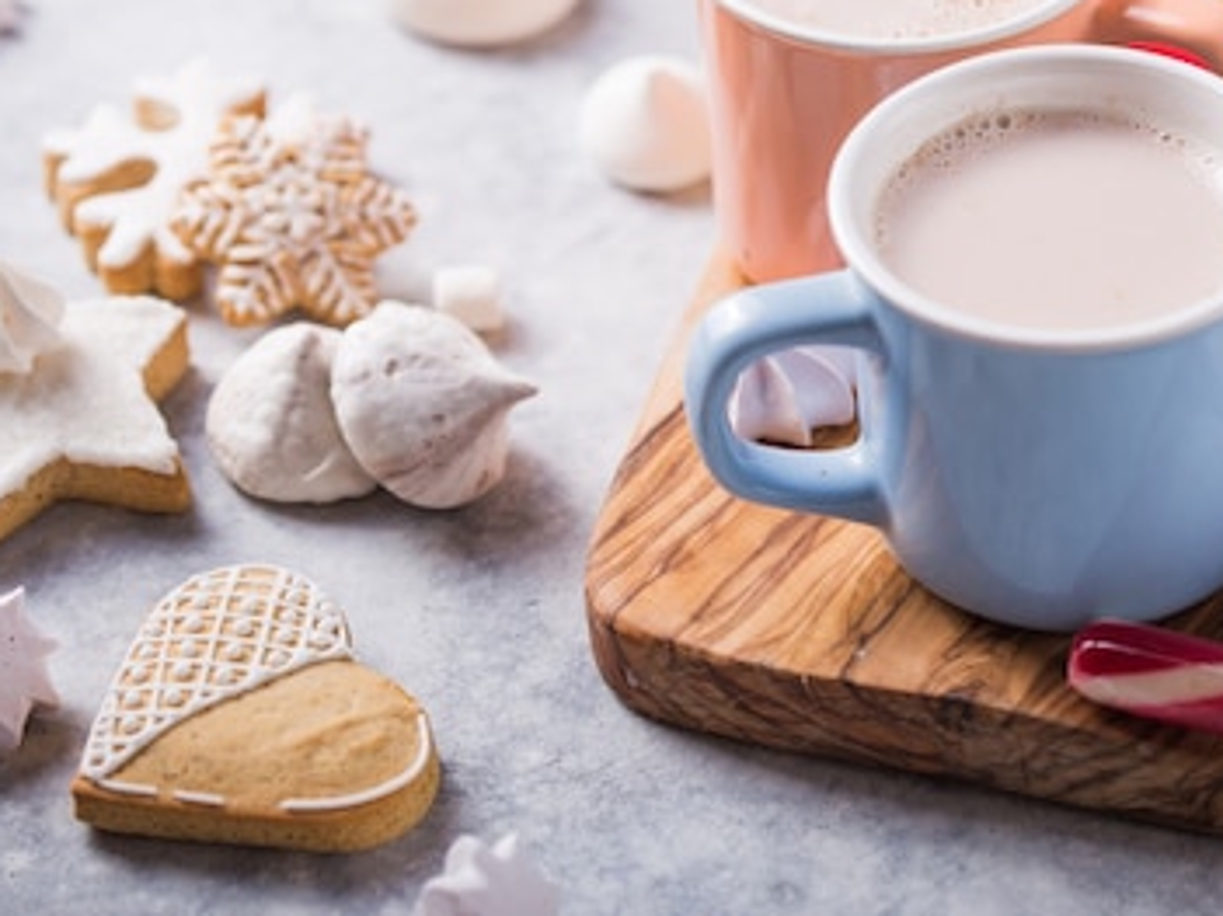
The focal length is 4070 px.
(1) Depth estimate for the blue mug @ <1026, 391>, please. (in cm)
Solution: 65.2
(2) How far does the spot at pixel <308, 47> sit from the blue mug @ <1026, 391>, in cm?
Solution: 26.2
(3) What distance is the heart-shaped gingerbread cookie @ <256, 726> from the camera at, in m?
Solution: 0.687
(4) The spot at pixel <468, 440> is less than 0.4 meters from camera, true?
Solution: No
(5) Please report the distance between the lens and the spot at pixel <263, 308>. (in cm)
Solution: 77.4
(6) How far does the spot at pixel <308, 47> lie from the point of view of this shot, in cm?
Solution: 85.8
